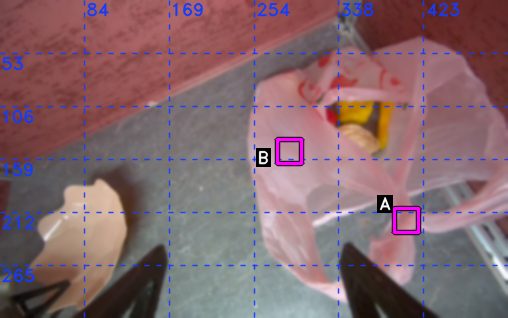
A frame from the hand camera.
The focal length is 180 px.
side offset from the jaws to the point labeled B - 5.4 cm right
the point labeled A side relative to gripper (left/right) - Right
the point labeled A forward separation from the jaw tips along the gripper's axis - 2.7 cm
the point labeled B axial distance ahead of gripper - 15.7 cm
